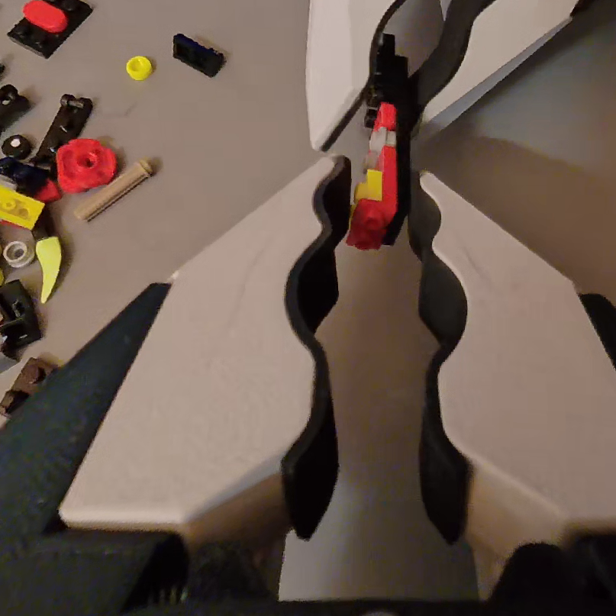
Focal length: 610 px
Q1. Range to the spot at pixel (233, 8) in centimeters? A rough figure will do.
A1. It's 21 cm away.

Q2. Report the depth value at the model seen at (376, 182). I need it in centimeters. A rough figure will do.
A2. Approximately 13 cm.

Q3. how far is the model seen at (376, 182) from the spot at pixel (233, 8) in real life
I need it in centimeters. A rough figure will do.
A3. About 12 cm.

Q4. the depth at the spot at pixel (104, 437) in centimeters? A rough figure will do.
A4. Estimated at 8 cm.

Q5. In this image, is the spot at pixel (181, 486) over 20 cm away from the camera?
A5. Nope

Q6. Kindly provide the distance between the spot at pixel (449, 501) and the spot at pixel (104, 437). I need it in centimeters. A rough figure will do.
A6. It's about 4 cm.

